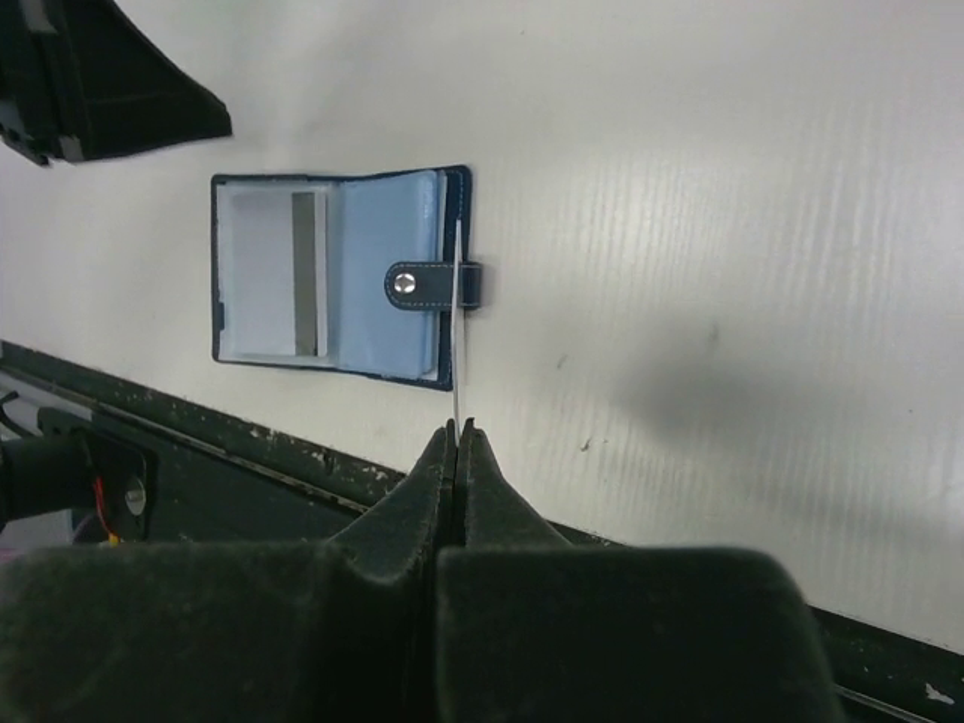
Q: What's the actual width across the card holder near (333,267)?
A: 3.9 inches
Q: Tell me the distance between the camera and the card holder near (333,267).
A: 12.0 inches
